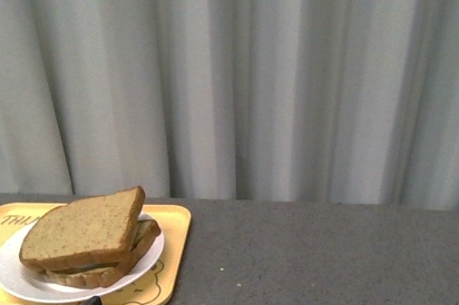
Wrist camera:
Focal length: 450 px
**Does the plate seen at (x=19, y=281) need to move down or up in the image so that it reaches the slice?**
up

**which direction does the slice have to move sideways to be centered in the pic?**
right

